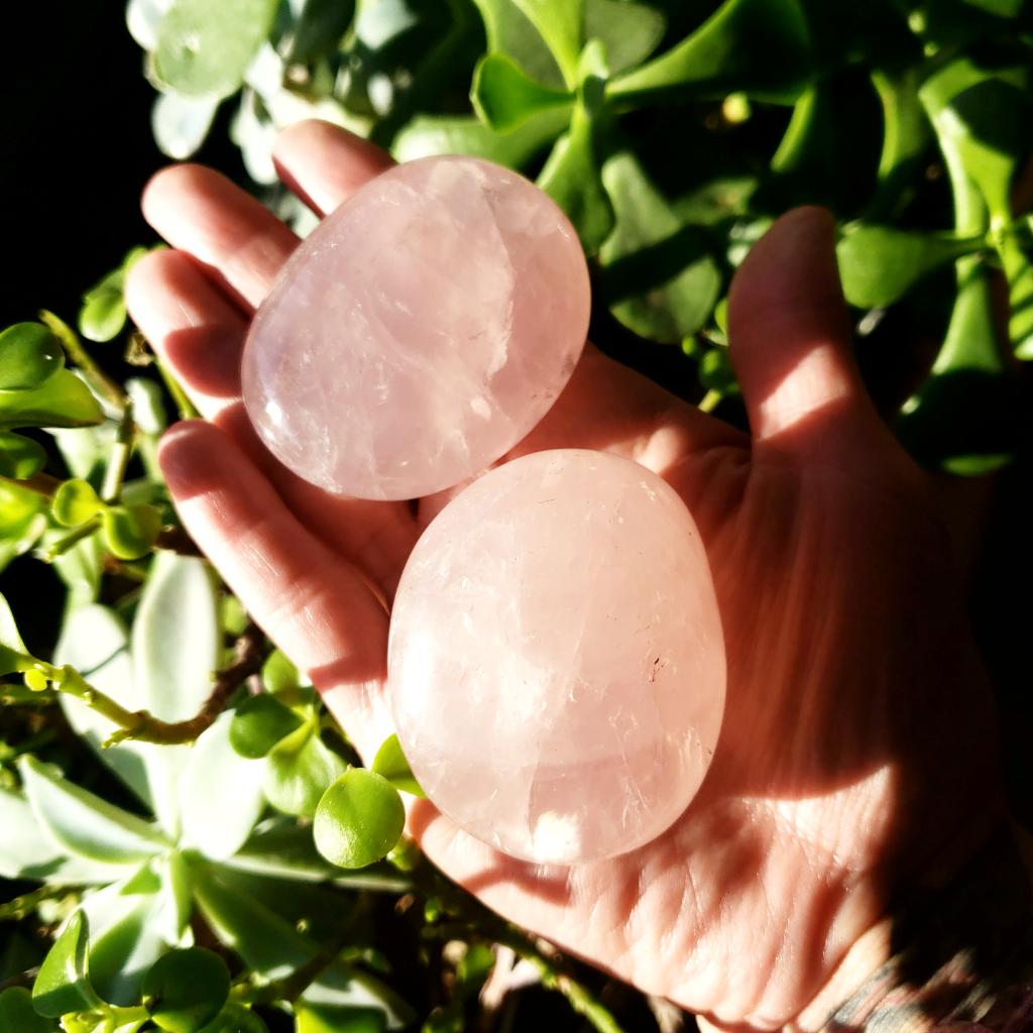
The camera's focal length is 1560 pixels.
the pale green leaf at <175, 662>, width
Answer in m.
Approx. 0.016 metres.
Please, the length of the pale green leaf at <175, 662> (m)?
Approx. 0.053 metres.
Quick one: is the translucent crystal at <559, 657> under 0.1 metres wide? True or false?
True.
what is distance of the round green leaf at <894, 261> to the camera
Answer in m.
Approx. 0.295 metres.
